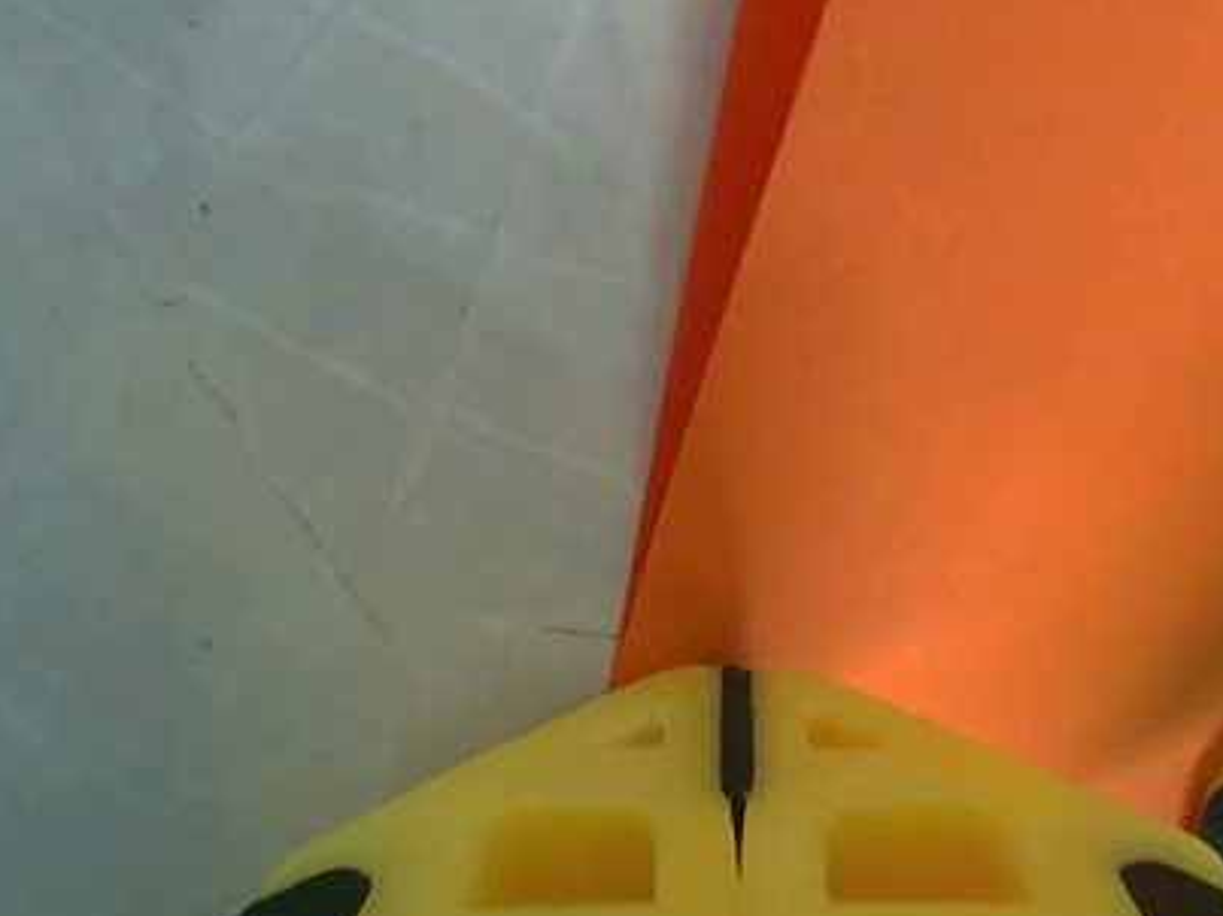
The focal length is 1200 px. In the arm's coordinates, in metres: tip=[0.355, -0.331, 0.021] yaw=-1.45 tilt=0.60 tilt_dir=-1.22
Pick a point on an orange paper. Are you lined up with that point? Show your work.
Orange paper: at (1154, 53)
Spot straight below the gripper: (725, 723)
Gap right in the picture ~ 0.039 m
Gap up in the picture ~ 0.050 m
Picture right, in the arm's axes = (cos(yaw), sin(yaw)) = (cos(-1.45), sin(-1.45)) = (0.121, -0.993)
Picture up, in the arm's axes = (-sin(yaw), cos(yaw)) = (0.993, 0.121)
Move = gap right * picture right + gap up * picture up = 0.039 * (0.121, -0.993) + 0.050 * (0.993, 0.121) = (0.054, -0.033) m
New position = tip + move = (0.355, -0.331) + (0.054, -0.033) = (0.409, -0.364) m
Distance to move = sqrt(0.054**2 + (-0.033)**2) = 0.063 m
Lined up (within 0.02 m)? 0.063 >= 0.02, so no
